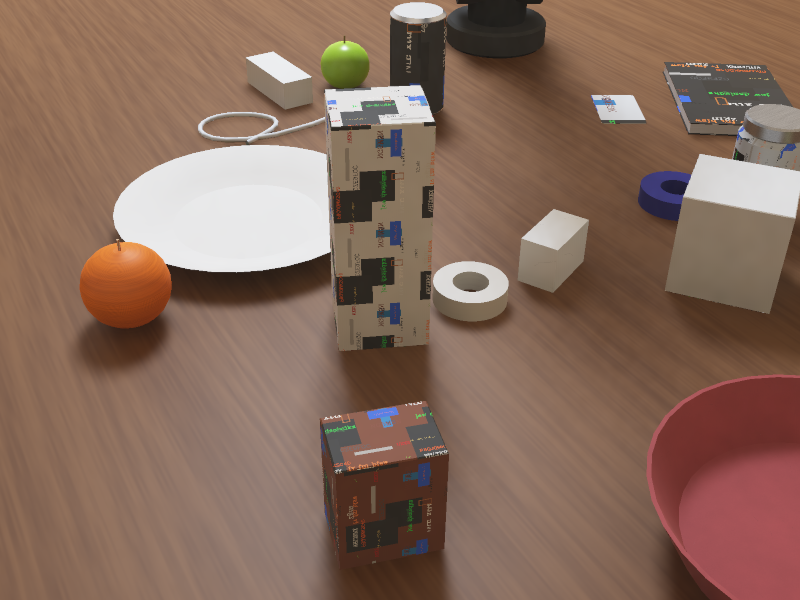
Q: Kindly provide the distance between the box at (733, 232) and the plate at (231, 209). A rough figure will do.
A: It's about 19 inches.
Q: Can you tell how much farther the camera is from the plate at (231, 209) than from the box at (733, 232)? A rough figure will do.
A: Looks like 6 inches.
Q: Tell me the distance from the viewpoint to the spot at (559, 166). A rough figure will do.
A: That's 42 inches.
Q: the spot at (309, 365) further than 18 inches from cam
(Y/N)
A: Y.
